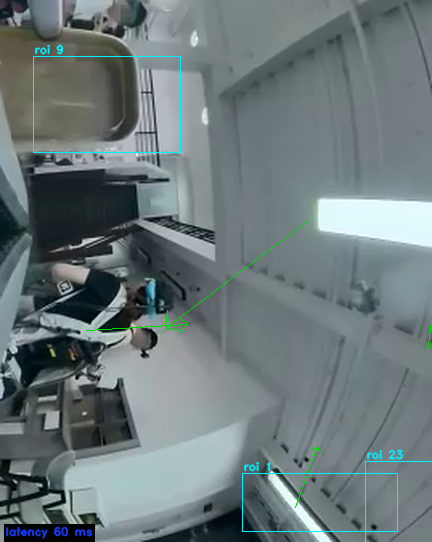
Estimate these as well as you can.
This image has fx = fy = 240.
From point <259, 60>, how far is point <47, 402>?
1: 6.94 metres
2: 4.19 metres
2
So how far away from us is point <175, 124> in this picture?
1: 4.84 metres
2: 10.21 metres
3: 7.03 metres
1
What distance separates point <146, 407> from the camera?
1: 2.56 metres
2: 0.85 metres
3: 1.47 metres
1
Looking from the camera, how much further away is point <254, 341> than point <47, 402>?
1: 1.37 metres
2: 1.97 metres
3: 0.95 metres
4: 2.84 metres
3
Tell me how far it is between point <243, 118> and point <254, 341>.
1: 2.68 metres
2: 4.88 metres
1
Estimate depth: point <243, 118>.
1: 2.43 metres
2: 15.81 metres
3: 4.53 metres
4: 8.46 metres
1
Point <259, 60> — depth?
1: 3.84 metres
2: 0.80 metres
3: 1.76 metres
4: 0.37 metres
3
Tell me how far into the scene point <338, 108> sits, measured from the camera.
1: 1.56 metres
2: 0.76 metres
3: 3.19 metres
1
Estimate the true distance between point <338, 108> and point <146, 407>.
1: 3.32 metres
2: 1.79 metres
1
